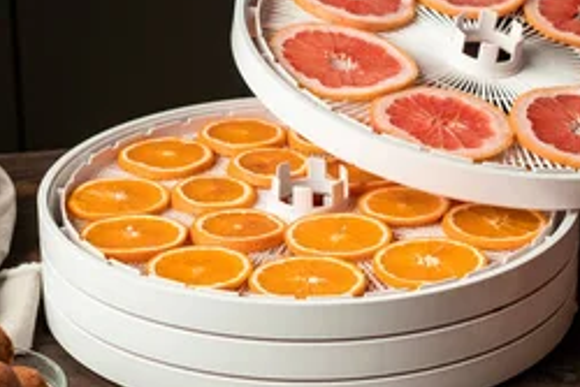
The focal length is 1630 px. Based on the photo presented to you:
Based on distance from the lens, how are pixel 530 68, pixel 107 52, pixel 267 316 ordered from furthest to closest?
pixel 107 52
pixel 530 68
pixel 267 316

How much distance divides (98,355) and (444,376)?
0.28m

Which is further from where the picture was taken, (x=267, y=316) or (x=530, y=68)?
(x=530, y=68)

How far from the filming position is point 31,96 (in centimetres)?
325

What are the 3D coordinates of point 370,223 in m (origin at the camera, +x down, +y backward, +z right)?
(0.03, -1.36, 0.07)

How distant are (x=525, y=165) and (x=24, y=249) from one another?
499 mm

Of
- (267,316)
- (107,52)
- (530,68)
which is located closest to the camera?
(267,316)

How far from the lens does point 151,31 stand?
128 inches

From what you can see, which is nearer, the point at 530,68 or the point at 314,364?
the point at 314,364

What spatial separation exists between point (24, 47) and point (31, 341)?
6.16 feet

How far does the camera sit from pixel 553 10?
5.07 feet

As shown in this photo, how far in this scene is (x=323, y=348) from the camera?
122 cm

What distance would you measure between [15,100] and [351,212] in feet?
6.40

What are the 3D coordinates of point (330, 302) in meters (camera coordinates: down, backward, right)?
(0.08, -1.21, 0.03)

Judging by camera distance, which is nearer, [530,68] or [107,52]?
[530,68]

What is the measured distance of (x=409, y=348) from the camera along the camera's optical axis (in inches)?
48.8

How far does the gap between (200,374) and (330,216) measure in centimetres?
20

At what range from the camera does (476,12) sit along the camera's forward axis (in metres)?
1.51

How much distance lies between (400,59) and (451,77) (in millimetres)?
50

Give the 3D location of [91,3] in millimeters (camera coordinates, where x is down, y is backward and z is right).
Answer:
(-373, -3201, -388)

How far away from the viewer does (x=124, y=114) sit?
3.29 m

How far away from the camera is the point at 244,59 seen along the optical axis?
1.40 m

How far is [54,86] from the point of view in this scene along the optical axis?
3246 mm
